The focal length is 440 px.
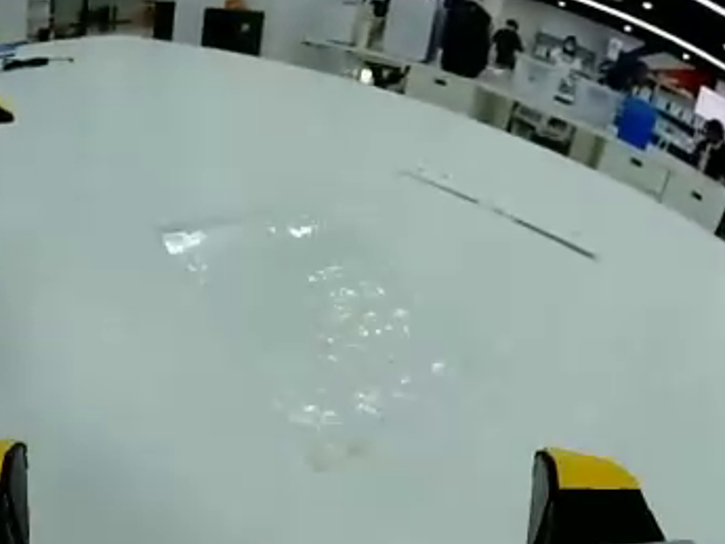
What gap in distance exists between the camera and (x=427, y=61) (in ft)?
8.02

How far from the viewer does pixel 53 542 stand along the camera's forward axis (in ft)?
0.43

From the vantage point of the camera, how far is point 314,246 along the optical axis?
1.287 ft

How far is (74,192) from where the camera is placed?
36.7cm

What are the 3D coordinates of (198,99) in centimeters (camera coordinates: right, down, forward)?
(-29.4, -31.7, 73.3)

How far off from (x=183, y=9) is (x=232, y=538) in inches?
145.16

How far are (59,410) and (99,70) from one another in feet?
3.15

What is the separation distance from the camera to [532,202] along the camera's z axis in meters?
0.66

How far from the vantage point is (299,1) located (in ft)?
8.99

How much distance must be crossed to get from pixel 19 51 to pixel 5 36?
4.79 meters

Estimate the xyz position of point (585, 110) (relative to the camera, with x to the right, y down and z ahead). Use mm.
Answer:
(1401, -925, 2345)

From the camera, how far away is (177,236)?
0.35 meters

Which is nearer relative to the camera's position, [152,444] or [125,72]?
[152,444]

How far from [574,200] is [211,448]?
742 millimetres

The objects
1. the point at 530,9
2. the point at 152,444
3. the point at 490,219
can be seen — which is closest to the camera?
the point at 152,444

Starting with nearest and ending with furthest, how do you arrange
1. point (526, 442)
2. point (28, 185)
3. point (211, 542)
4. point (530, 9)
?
point (211, 542), point (526, 442), point (28, 185), point (530, 9)

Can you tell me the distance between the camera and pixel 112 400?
206 millimetres

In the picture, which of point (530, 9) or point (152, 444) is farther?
point (530, 9)

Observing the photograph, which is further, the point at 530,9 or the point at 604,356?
the point at 530,9

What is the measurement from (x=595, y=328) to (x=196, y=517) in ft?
1.25

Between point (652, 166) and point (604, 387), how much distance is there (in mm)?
2395

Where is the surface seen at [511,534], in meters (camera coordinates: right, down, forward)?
(0.087, 0.141, 0.201)

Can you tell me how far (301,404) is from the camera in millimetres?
246
